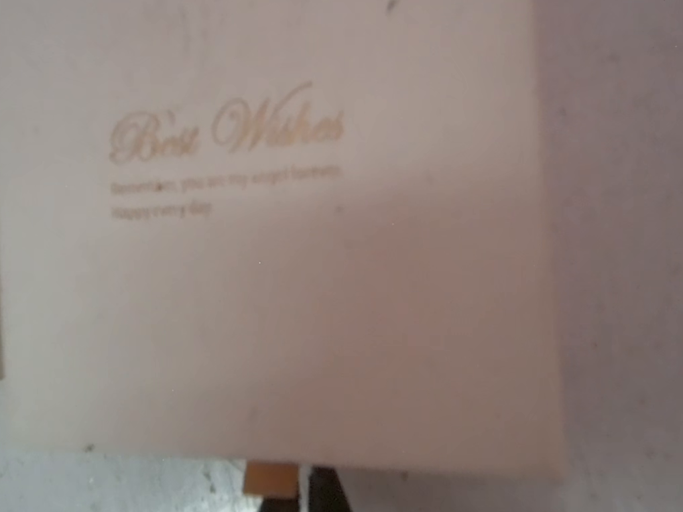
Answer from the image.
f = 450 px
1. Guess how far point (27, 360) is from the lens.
3.2 inches
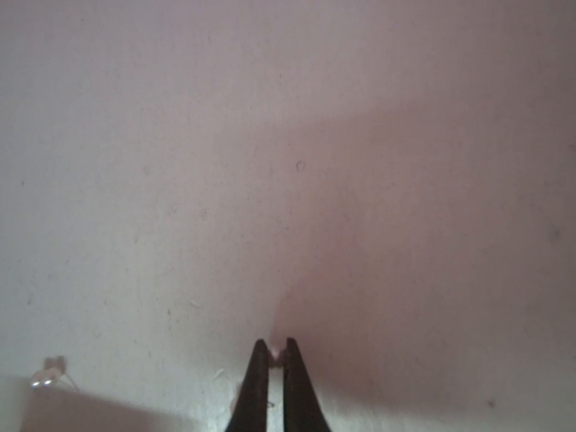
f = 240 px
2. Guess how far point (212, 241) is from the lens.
4.4 inches
